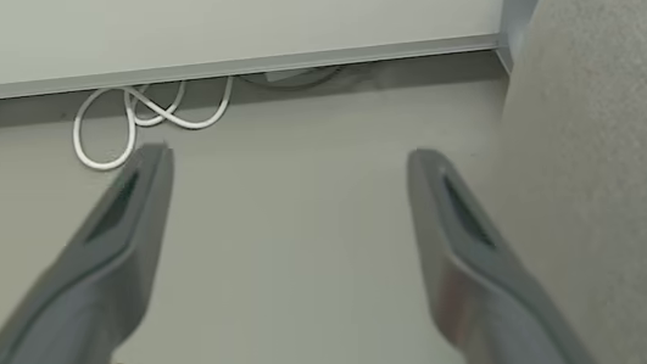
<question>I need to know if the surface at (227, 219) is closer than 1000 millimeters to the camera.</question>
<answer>yes</answer>
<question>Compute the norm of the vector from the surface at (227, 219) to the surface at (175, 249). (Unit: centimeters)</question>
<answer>6.0 centimeters</answer>
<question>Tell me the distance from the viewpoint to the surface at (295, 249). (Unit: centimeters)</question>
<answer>58.7 centimeters</answer>
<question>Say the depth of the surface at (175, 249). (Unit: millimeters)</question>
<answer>595 millimeters</answer>
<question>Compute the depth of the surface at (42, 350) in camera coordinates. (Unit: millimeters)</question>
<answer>69 millimeters</answer>
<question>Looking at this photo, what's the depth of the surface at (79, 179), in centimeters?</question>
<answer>68.0 centimeters</answer>
